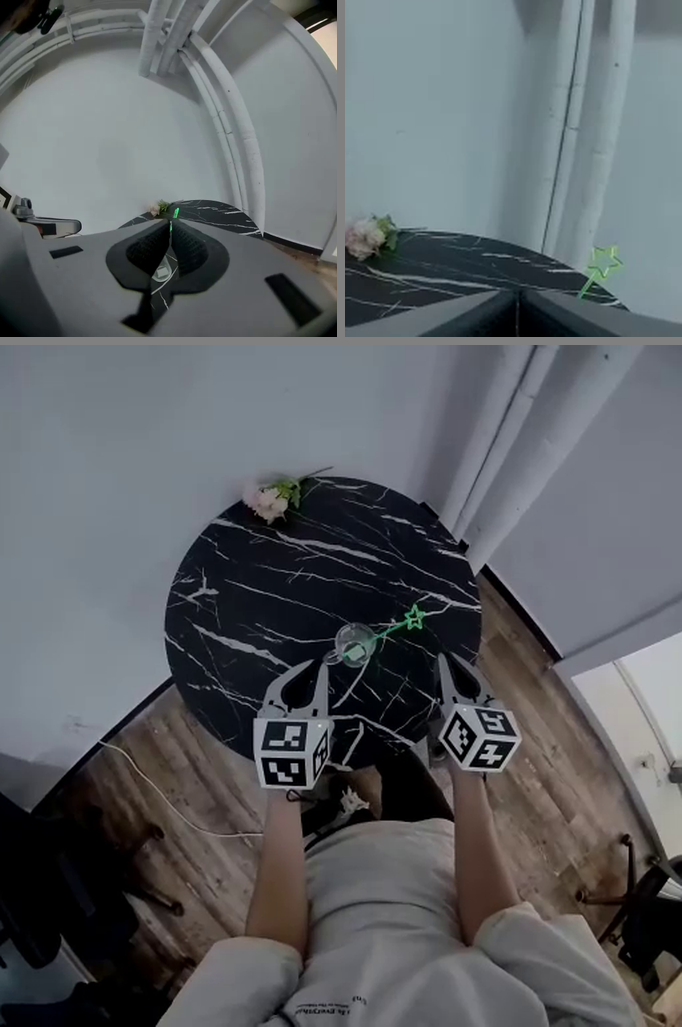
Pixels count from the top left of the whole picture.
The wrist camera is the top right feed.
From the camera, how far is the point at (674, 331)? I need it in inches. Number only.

2.3

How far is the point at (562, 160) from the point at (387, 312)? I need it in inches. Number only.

29.8

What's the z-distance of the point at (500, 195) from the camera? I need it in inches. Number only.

51.5

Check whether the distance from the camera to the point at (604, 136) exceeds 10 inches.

yes

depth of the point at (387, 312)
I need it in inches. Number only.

14.7

